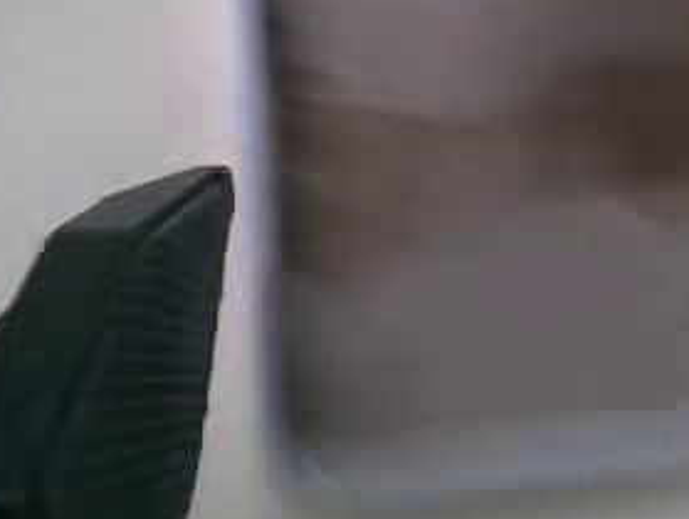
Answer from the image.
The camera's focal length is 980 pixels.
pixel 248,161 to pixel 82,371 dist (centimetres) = 9
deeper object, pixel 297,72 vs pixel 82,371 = pixel 297,72
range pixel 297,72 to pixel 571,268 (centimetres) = 5
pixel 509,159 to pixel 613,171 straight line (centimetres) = 2
